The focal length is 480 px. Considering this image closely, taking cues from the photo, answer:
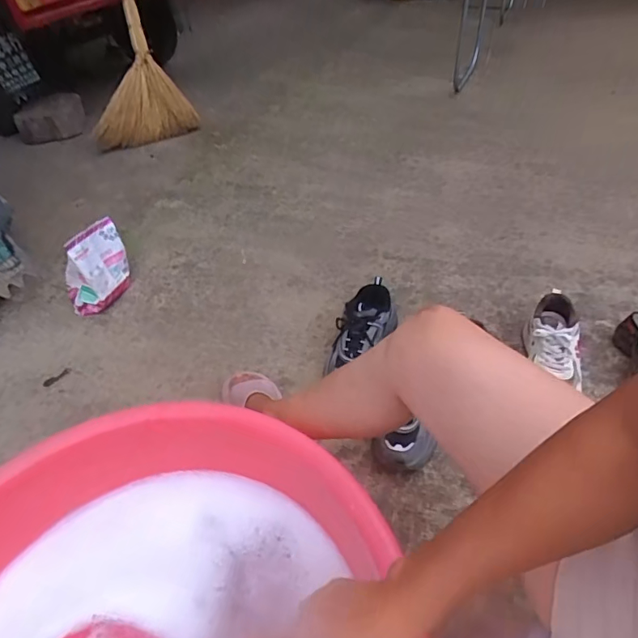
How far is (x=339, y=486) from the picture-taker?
2.142ft

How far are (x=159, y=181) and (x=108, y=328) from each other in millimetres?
801

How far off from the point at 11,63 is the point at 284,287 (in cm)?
162.7

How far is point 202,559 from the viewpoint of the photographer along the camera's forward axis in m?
0.713

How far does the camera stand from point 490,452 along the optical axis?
49.3 cm

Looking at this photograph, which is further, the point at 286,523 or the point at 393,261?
the point at 393,261

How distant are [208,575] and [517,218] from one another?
133.5cm

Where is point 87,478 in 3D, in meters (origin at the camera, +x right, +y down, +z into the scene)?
(-0.370, 0.256, 0.769)

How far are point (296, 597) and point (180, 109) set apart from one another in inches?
77.85

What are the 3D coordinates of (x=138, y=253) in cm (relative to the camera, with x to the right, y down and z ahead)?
(-56.9, -20.8, 152.0)

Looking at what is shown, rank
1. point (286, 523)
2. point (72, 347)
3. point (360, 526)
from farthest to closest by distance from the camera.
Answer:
point (72, 347)
point (286, 523)
point (360, 526)

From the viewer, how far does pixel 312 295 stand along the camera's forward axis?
4.212ft

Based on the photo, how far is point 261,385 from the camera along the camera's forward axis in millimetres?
997

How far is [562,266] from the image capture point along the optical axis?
126.9cm

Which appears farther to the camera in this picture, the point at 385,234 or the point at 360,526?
the point at 385,234

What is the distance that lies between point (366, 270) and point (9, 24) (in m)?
1.756

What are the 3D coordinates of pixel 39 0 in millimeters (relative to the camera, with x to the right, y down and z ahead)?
(-919, -1047, 1581)

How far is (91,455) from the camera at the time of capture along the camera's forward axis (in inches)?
29.98

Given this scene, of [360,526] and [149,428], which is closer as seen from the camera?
[360,526]

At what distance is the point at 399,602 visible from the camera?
0.338 metres

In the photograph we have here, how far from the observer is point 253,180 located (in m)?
1.860

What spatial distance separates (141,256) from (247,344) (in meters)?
0.573

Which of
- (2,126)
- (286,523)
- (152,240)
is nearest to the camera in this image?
(286,523)
